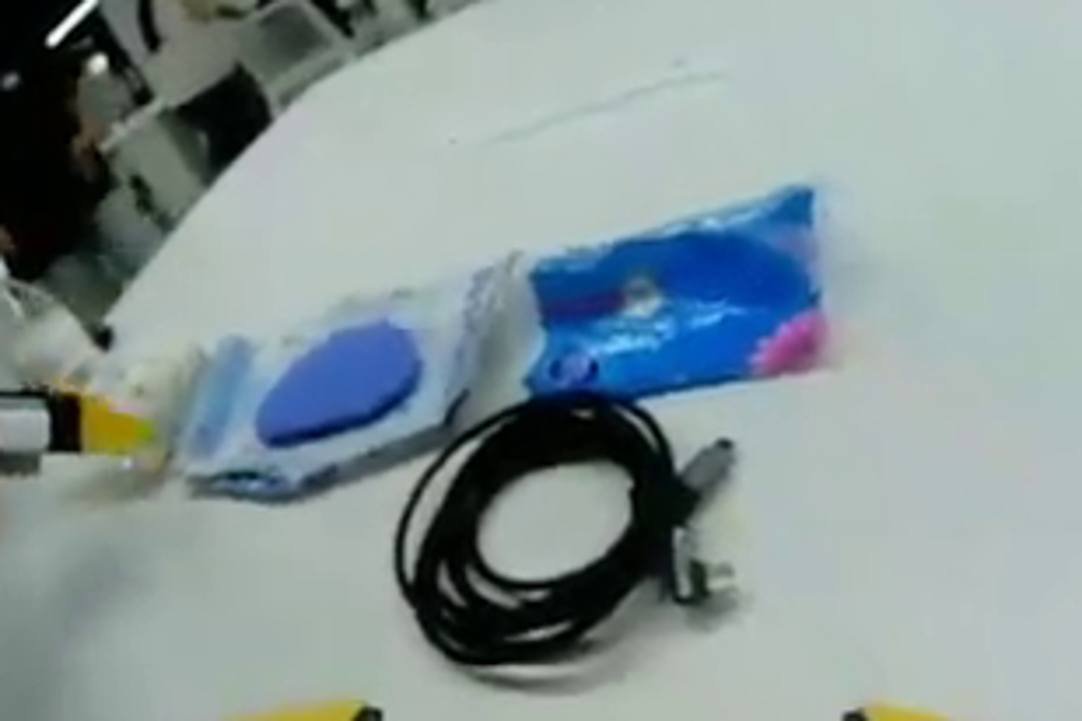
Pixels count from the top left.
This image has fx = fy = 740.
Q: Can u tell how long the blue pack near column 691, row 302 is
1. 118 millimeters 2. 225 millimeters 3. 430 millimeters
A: 1
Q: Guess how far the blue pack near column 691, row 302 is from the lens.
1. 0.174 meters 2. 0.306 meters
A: 2
